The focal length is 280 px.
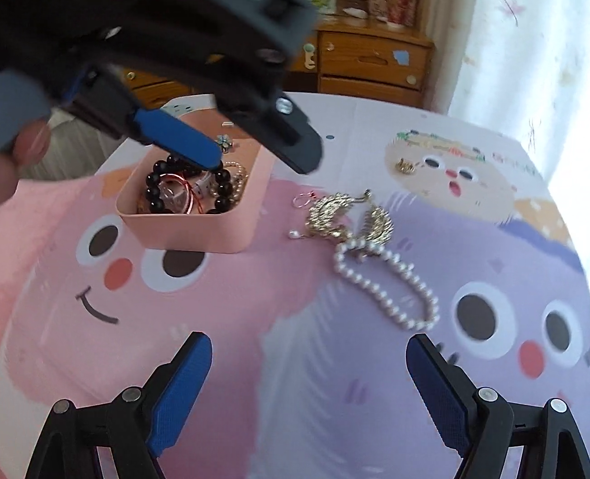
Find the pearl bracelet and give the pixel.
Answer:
[388, 285]

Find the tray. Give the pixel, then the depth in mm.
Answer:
(193, 235), 214 mm

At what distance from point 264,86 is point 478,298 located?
8.67 inches

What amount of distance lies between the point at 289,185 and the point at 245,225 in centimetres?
8.1

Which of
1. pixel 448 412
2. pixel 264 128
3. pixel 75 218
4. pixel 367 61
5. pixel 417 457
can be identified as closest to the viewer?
pixel 448 412

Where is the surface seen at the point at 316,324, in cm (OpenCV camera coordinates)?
(1.5, 5.9, 18.8)

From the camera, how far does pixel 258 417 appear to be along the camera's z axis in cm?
14.9

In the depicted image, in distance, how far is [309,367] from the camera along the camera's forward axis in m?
0.169

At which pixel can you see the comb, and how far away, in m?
(326,214), 0.246 m

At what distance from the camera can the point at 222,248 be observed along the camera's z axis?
0.224 meters

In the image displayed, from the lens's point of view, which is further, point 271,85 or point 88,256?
point 88,256

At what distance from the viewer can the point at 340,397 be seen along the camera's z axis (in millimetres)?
155

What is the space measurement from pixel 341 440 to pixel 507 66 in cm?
64.4

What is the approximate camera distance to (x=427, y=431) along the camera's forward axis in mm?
134

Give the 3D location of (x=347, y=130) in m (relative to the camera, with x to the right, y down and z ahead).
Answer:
(0.068, -0.146, 0.346)

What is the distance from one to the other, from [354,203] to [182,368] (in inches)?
8.52

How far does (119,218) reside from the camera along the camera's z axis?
26.9 cm

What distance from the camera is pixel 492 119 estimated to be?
442mm

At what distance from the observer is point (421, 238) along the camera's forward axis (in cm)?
23.1

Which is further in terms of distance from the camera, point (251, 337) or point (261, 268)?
point (261, 268)
